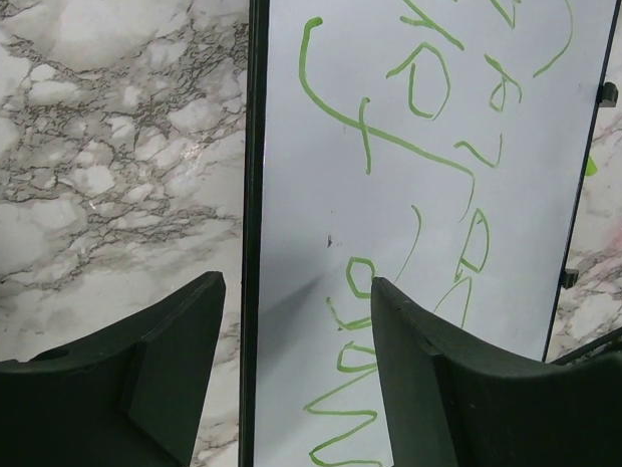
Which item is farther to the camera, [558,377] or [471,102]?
[471,102]

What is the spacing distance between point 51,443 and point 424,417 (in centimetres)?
6.2

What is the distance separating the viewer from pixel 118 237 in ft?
1.03

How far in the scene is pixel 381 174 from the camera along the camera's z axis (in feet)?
0.61

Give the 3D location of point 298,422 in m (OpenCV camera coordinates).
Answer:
(-0.006, 0.091, 0.189)

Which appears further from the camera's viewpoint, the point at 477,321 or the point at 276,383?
the point at 477,321

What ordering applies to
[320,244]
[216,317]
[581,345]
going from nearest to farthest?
[216,317] → [320,244] → [581,345]

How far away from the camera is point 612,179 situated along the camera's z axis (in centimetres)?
35.7

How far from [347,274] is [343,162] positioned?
5.3cm

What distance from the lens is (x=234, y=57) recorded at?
0.29m

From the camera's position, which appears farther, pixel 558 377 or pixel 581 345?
pixel 581 345

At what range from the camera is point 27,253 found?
1.017ft

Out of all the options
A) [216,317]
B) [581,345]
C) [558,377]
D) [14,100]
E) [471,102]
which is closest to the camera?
[558,377]

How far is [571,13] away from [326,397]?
287 millimetres

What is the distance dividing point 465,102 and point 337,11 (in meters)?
0.10

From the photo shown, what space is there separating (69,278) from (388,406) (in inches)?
12.03

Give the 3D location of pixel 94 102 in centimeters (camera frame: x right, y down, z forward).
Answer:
(-16.0, -9.7, 28.8)

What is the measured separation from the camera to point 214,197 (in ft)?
1.04

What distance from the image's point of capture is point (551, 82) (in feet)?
0.86

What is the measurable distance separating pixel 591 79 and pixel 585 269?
0.18 meters

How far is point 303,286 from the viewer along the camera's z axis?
0.17 meters

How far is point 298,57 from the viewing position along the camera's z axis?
0.15 metres

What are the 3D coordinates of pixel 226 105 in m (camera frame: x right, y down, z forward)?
(-0.065, -0.097, 0.300)
